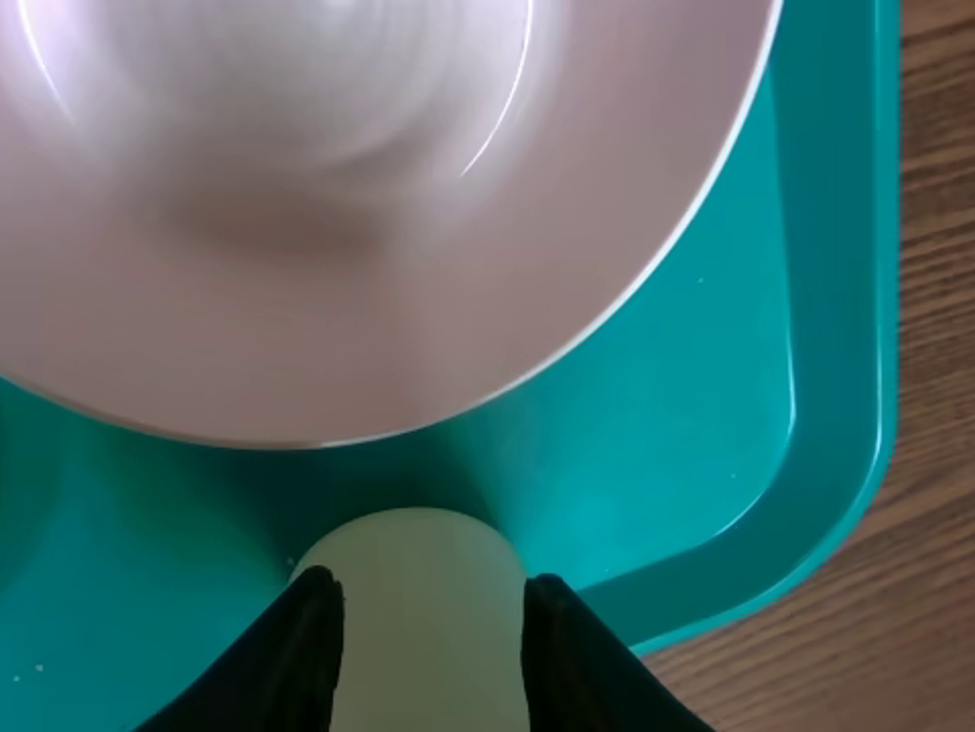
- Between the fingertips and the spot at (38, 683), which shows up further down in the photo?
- the spot at (38, 683)
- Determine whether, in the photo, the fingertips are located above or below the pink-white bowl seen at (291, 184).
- below
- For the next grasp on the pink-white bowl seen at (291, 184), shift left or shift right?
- left
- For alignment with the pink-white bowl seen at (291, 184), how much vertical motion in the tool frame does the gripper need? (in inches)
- up: 2in
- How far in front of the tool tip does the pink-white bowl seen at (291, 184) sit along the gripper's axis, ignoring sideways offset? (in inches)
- about 2in
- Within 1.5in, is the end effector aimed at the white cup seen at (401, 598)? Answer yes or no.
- yes
